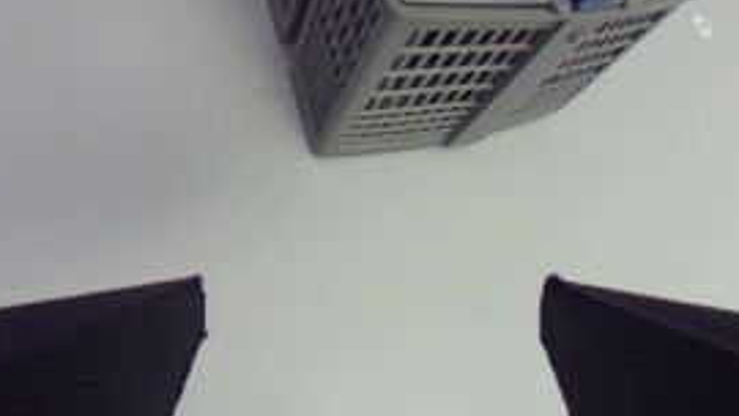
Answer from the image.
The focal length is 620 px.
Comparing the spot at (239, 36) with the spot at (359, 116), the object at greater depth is the spot at (239, 36).
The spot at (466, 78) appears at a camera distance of 23 cm.
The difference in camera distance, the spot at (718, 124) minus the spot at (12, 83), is 12 cm.
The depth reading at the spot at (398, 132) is 26 cm.
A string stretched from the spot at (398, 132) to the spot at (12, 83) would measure 18 cm.
